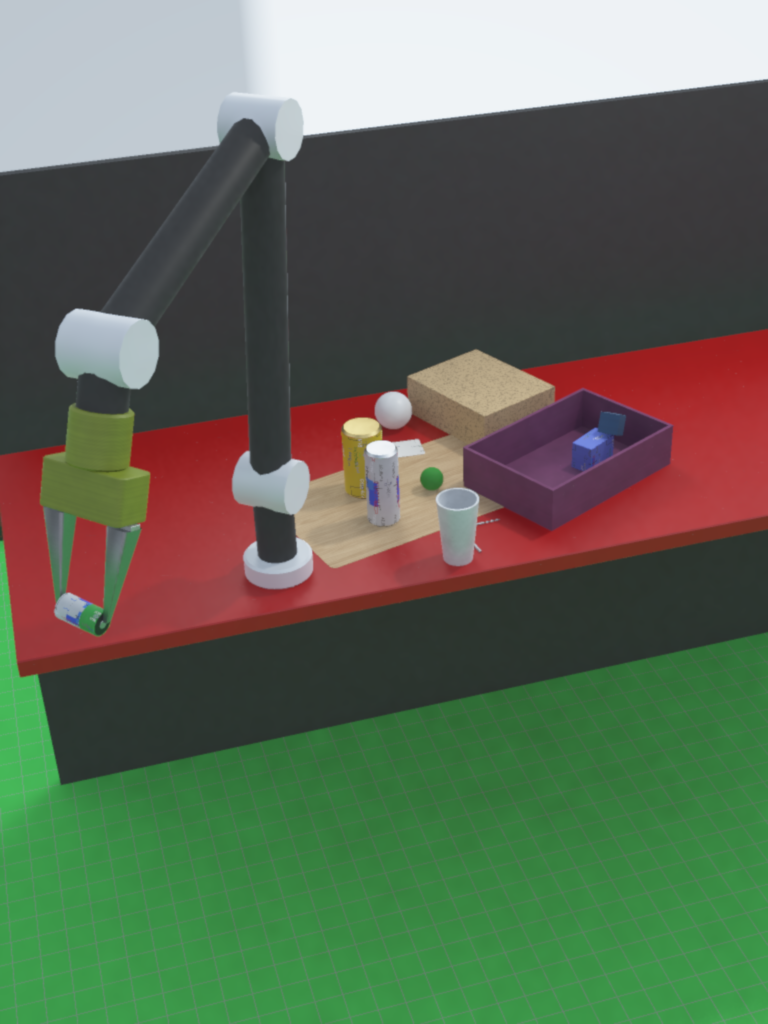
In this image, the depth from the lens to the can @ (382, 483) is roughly 7ft.
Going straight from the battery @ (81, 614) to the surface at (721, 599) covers 7ft.
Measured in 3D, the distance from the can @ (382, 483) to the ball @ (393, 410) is 1ft.
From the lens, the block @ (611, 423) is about 8ft away.
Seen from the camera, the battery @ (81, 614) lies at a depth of 6ft.
